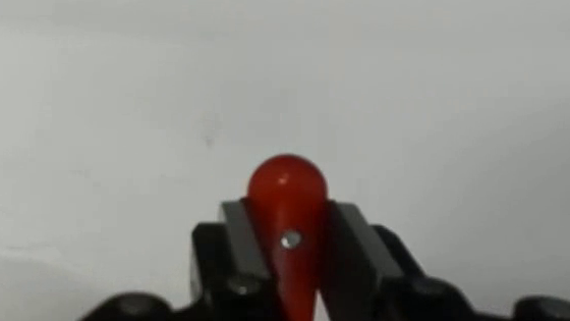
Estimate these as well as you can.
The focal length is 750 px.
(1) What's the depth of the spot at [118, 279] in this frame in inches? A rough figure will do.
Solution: 14
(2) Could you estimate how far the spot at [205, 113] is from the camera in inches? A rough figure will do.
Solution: 14
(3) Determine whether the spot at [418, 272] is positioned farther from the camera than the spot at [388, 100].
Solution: no
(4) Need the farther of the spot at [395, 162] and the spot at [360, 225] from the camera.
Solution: spot at [395, 162]
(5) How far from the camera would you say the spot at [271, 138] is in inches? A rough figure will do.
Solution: 14
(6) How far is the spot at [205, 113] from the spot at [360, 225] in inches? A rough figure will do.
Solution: 8
